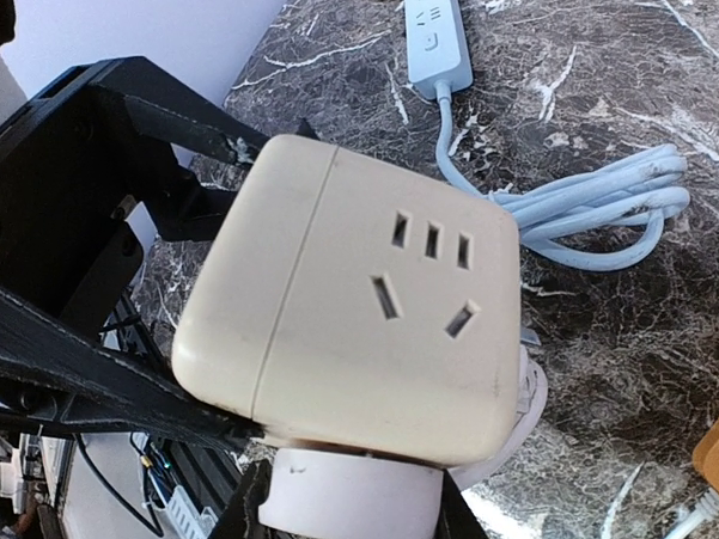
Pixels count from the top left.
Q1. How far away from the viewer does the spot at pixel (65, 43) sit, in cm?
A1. 39.6 cm

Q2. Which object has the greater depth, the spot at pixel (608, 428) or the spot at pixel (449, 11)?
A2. the spot at pixel (449, 11)

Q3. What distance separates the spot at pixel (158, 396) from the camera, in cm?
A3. 6.1 cm

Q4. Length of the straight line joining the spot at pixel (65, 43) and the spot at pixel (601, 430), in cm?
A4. 68.4 cm

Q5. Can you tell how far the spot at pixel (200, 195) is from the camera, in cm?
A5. 13.5 cm

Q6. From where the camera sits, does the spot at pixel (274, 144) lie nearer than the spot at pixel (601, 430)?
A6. yep

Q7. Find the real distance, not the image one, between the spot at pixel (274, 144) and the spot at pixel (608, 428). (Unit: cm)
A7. 19.5 cm

